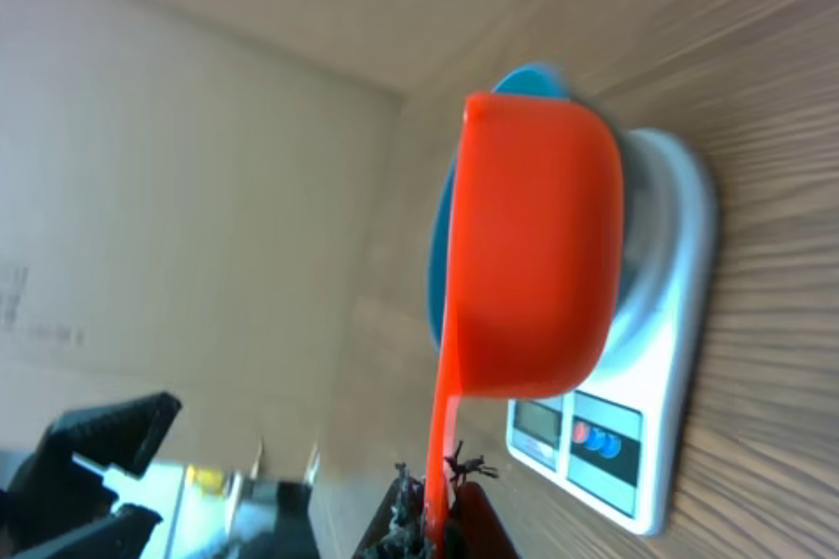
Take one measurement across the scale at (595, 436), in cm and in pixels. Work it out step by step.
Actual size ≈ 21.1 cm
Edges: (580, 498), (647, 131)
Apparent size = √((647 − 580)² + (498 − 131)²) = 373 px
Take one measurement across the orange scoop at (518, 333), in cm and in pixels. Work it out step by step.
Actual size ≈ 2.9 cm
Edges: (443, 326), (604, 342)
Apparent size = √((604 − 443)² + (342 − 326)²) = 162 px
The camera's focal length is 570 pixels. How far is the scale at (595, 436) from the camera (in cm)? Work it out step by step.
Distance from the camera = focal length × actual size ÷ apparent size = 570 × 21.1 ÷ 373 = 32.2 cm
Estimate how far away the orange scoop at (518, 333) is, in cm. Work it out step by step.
Distance from the camera = focal length × actual size ÷ apparent size = 570 × 2.9 ÷ 162 = 10.2 cm
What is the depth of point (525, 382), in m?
0.101
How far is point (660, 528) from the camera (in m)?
0.290
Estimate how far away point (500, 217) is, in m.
0.093
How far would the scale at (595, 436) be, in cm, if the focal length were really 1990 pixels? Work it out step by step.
Distance from the camera = focal length × actual size ÷ apparent size = 1990 × 21.1 ÷ 373 = 112.6 cm
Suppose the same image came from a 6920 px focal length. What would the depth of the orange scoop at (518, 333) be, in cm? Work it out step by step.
Distance from the camera = focal length × actual size ÷ apparent size = 6920 × 2.9 ÷ 162 = 123.9 cm
